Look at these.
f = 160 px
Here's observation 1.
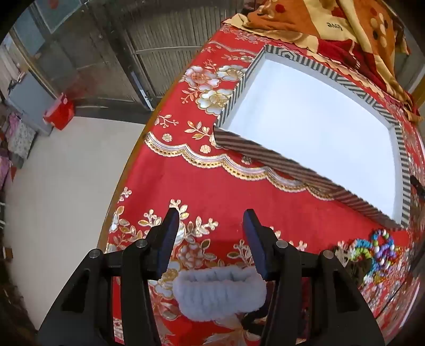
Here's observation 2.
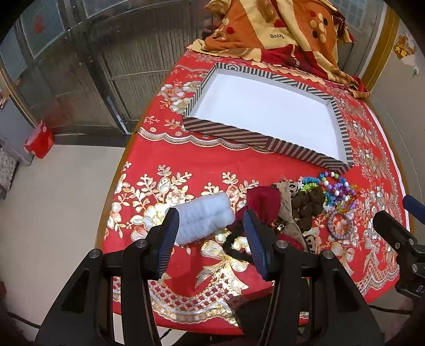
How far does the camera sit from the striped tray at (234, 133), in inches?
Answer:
about 10.1 inches
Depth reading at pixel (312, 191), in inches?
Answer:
about 8.3 inches
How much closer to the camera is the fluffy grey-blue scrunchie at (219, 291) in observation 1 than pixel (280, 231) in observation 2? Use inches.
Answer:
3.5 inches
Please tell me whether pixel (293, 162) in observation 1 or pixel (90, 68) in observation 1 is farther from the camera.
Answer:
pixel (90, 68) in observation 1
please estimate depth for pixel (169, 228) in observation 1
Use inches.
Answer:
about 3.7 inches
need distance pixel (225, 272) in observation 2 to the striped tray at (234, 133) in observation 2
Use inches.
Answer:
about 8.2 inches
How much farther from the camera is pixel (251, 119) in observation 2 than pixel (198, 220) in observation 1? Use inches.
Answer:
5.2 inches
